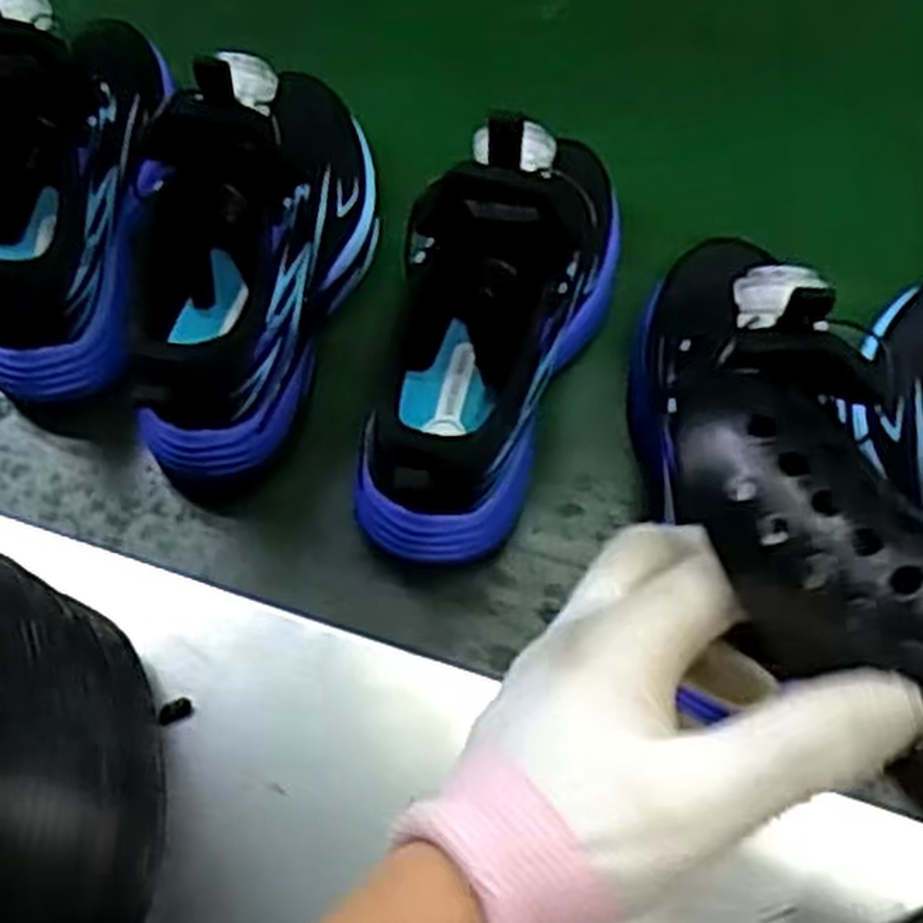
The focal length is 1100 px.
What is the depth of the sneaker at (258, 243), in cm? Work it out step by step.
Edge pixels: (258, 55), (223, 488)
Actual span parallel to the image plane ~ 19.0 cm
Span in the image = sqrt((258 - 223)**2 + (488 - 55)**2) = 434 px
Distance = focal length * actual span / span in the image = 1100 * 19.0 / 434 = 48.2 cm
